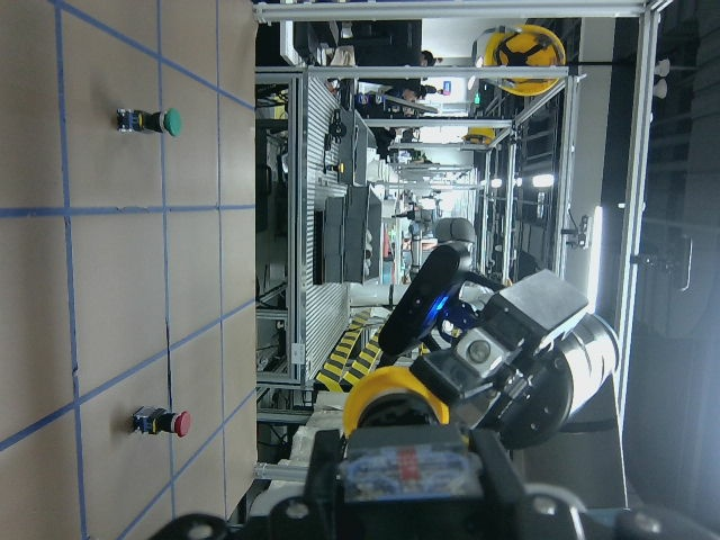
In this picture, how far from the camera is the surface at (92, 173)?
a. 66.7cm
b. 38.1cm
a. 66.7cm

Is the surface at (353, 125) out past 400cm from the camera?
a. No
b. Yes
a. No

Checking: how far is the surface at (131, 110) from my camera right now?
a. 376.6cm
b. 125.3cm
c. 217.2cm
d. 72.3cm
d. 72.3cm

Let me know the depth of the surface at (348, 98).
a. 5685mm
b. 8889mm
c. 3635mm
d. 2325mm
d. 2325mm

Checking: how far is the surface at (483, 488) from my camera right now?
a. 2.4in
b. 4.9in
b. 4.9in

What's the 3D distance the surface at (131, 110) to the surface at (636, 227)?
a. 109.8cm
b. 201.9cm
a. 109.8cm

